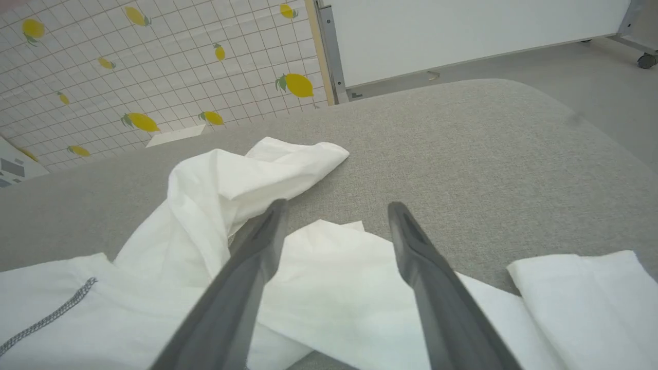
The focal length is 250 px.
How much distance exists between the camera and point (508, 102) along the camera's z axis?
1.085 feet

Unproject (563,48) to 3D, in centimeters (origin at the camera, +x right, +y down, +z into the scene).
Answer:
(103.1, -60.0, 106.7)

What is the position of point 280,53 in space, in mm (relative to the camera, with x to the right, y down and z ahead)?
(-148, -402, 774)

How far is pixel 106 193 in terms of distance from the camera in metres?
0.34

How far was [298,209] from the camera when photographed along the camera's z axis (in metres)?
0.24

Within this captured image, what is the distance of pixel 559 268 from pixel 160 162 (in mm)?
459

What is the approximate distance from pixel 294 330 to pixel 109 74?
1.03m

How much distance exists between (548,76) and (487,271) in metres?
1.18

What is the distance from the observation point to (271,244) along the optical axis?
0.08m

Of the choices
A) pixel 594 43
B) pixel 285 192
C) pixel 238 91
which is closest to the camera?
pixel 285 192

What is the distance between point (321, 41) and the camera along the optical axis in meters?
0.77

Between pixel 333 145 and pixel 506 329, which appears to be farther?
pixel 333 145

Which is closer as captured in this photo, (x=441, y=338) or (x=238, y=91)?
(x=441, y=338)

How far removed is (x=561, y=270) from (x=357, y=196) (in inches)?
6.28

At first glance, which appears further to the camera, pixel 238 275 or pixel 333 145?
pixel 333 145

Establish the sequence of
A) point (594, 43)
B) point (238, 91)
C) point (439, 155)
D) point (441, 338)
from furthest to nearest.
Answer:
point (594, 43)
point (238, 91)
point (439, 155)
point (441, 338)

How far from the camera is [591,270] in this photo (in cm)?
16.4

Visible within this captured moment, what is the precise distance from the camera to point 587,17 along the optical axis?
0.89 m

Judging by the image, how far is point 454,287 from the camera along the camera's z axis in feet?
0.23

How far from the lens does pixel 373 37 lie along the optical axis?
92.3 cm

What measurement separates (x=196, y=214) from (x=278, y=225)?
117mm

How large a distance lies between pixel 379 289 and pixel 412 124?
0.723ft

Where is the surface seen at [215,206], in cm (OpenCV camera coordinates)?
(-8.4, 1.7, 18.7)
